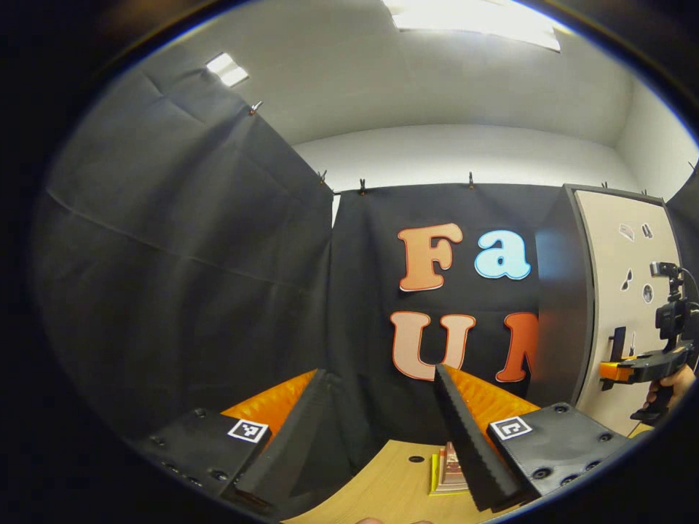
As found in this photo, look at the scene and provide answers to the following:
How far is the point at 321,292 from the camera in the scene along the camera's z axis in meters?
1.044

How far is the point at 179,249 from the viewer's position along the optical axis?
0.461 meters

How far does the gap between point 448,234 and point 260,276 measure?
31.96 inches

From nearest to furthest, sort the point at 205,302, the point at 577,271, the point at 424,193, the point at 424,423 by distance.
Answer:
the point at 577,271 < the point at 205,302 < the point at 424,423 < the point at 424,193

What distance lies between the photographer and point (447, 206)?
42.10 inches

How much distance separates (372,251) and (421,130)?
6.075 ft

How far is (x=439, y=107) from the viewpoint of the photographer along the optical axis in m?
1.658

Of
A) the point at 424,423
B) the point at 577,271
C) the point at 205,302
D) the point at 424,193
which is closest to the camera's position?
the point at 577,271

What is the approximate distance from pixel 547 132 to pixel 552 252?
2.197 meters

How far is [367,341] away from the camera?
0.983 metres

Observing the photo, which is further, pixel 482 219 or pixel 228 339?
pixel 482 219

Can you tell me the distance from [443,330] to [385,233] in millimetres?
581

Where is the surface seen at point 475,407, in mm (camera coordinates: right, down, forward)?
(56, 78, 77)

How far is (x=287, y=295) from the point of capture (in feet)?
2.749

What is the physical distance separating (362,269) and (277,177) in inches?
22.90

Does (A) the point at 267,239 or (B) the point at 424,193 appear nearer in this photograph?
(A) the point at 267,239

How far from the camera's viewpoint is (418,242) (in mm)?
1037

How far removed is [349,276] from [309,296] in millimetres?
214

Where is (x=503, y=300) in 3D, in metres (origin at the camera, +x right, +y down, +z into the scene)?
(0.613, 0.179, 0.774)

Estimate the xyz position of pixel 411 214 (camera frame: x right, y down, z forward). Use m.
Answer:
(0.312, -0.278, 1.130)

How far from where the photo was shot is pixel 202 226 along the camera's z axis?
1.720ft

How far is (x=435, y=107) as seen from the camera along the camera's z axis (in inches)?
65.94

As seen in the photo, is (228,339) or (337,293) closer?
(228,339)
